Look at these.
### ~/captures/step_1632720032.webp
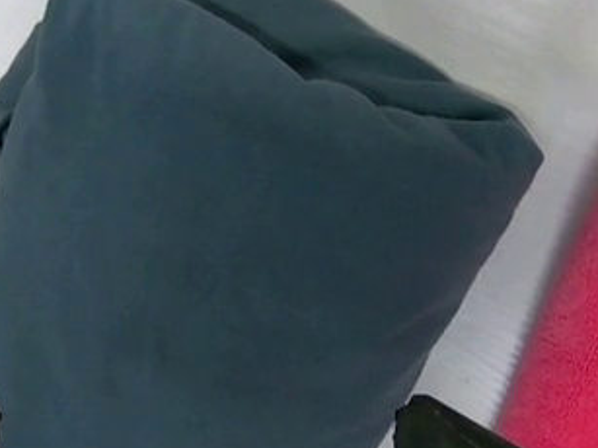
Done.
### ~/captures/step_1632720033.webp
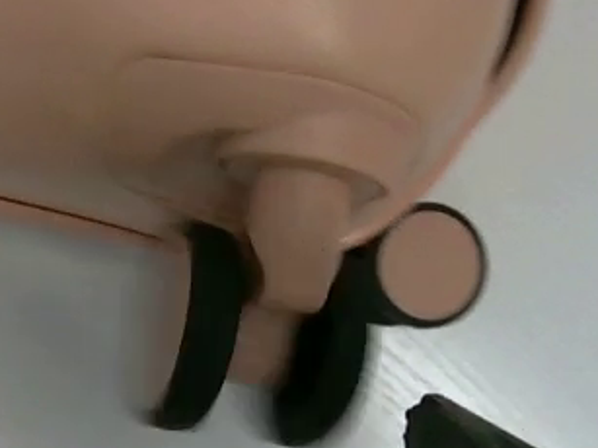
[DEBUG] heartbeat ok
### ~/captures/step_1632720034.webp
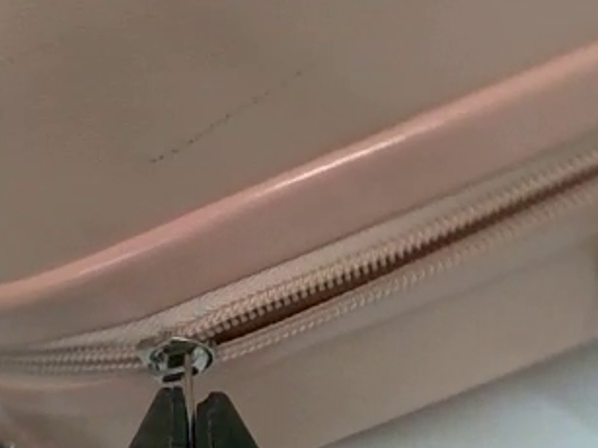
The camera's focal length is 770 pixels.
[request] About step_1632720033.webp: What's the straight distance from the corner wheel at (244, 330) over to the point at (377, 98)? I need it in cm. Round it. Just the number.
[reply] 7
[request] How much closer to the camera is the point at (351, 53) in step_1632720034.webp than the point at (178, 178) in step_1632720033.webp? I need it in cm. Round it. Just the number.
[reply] 6
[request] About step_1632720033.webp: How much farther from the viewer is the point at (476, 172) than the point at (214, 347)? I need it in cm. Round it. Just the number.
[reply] 21
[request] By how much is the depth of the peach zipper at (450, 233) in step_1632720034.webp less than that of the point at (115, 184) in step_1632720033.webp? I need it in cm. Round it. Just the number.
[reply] 4
